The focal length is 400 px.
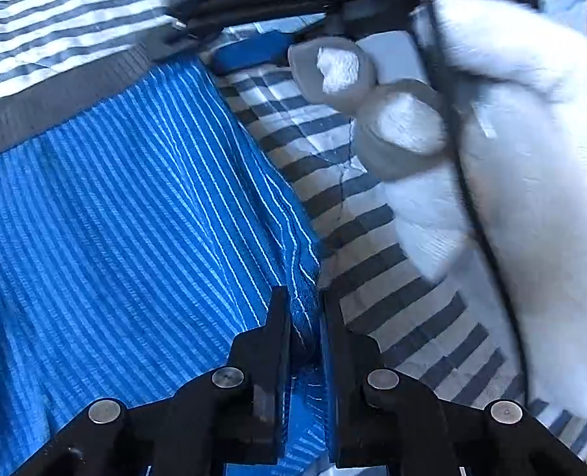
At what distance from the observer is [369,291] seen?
0.202 m

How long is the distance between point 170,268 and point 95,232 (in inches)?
1.38

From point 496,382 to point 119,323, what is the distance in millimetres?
198

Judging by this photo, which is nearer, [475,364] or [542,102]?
[542,102]

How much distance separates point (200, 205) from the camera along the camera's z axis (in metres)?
0.160

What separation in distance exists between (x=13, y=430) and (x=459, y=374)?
0.211 metres

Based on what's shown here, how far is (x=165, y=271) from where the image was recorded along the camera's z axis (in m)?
0.151

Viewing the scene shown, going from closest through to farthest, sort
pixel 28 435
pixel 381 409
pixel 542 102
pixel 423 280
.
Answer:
1. pixel 381 409
2. pixel 542 102
3. pixel 28 435
4. pixel 423 280

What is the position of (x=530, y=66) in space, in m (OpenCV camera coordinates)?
(0.064, -0.045, 0.088)

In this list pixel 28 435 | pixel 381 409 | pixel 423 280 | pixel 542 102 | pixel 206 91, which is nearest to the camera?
pixel 381 409

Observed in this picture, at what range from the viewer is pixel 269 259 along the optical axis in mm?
155

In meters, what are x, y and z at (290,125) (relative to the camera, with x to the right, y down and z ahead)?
(-0.002, -0.066, 0.230)

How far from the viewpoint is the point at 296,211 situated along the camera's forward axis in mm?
166

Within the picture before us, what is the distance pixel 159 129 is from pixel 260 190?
56mm

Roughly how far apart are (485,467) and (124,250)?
0.464ft

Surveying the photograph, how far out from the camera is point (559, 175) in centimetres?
9.1

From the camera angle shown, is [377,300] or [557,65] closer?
[557,65]

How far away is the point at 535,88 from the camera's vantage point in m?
0.090

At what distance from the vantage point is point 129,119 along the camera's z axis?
0.171 m

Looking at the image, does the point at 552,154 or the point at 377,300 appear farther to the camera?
the point at 377,300

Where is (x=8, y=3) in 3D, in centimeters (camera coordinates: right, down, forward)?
(-23.0, -17.5, 21.6)

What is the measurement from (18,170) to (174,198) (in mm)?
75

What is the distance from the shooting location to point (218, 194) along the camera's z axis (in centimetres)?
16.1
